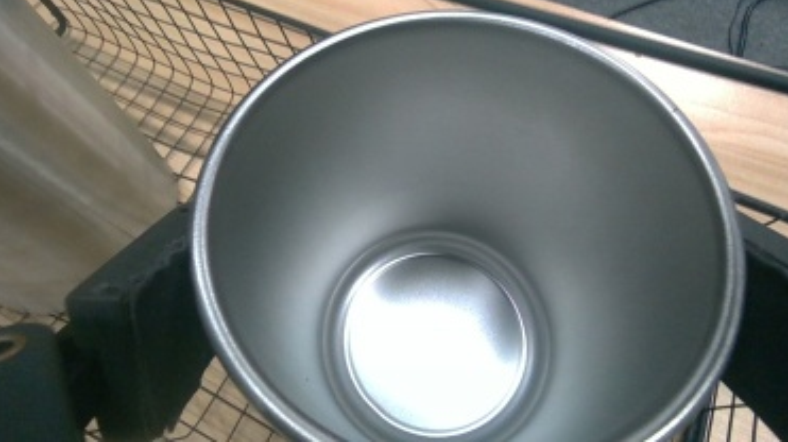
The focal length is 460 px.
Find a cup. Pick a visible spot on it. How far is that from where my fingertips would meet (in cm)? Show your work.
Where the fingertips would meet: at (443, 213), depth ~ 11.2 cm
Cup: at (457, 228), depth ~ 11.8 cm
Forward = object depth - fingertip depth = 11.8 - 11.2 = 0.6 cm
Right of the fingertips ~ 0.4 cm
Down from the fingertips ~ 0.4 cm
Distance = sqrt(forward**2 + right**2 + down**2) = sqrt(0.6**2 + 0.4**2 + 0.4**2) = 0.8 cm
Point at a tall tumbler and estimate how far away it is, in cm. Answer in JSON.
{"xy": [41, 164], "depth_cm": 14.5}
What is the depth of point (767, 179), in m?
0.21
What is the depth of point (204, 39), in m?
0.27
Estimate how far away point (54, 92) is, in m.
0.14
